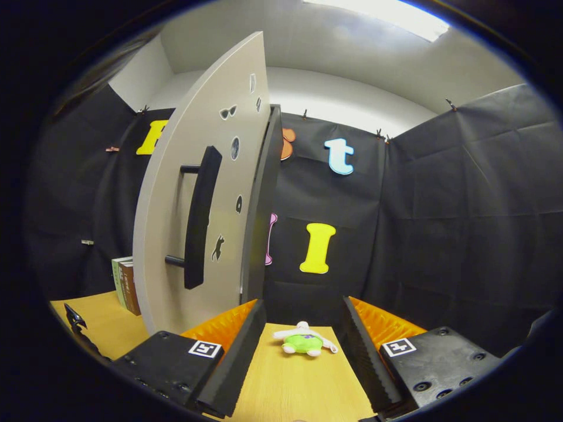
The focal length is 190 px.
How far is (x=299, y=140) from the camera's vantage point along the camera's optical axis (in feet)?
2.732

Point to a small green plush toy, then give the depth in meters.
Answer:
[304,343], 0.370 meters

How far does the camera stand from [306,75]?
1.024m

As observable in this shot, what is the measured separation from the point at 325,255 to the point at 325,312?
317 millimetres

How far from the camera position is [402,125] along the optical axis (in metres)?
0.930

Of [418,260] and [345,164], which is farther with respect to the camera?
[345,164]

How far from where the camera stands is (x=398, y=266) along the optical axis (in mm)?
611

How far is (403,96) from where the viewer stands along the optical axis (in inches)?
38.97

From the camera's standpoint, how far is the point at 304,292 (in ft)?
2.481

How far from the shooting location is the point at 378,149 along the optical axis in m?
0.823

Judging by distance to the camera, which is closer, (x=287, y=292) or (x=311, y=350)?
(x=311, y=350)

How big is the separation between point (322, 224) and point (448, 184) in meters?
0.542

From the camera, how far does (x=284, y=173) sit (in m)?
0.818

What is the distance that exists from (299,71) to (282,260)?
1.428 metres

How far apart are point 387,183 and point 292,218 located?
482 mm

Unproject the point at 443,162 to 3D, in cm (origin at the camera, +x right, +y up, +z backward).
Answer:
(57.3, 20.7, -47.5)

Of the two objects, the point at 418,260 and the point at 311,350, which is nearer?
the point at 311,350

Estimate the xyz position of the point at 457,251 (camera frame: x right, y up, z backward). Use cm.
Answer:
(52.6, -13.9, -37.6)
